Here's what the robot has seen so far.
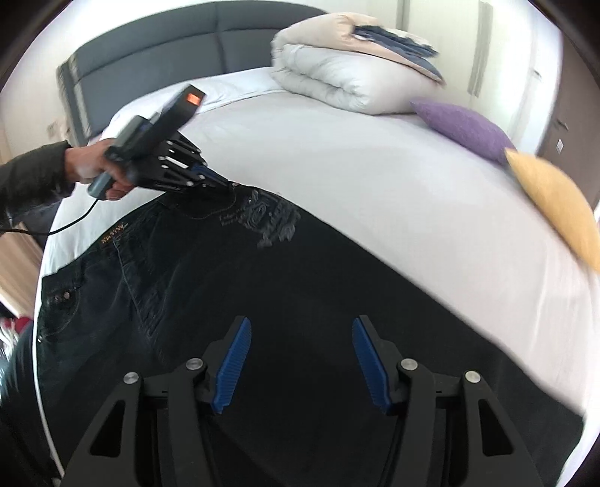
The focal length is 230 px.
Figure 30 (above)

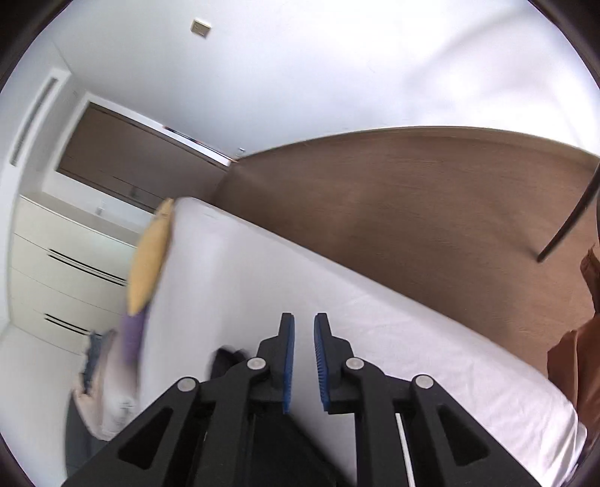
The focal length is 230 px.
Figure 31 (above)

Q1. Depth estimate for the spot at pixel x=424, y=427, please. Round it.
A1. 4 cm

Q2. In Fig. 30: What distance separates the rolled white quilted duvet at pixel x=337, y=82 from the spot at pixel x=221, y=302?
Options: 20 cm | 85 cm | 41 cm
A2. 85 cm

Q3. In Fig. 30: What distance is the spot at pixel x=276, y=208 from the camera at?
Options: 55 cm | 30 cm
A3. 30 cm

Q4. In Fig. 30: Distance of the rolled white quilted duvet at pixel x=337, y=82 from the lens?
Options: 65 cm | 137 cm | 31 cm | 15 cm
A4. 65 cm

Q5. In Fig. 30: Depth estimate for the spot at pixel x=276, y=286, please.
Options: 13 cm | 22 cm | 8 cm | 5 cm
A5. 22 cm

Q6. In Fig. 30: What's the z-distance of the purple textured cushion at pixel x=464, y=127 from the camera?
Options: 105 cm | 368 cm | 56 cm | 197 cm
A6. 56 cm

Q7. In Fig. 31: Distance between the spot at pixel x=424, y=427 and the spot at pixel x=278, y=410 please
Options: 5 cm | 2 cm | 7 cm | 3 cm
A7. 5 cm

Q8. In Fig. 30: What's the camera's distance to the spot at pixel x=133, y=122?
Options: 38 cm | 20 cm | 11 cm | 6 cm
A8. 20 cm

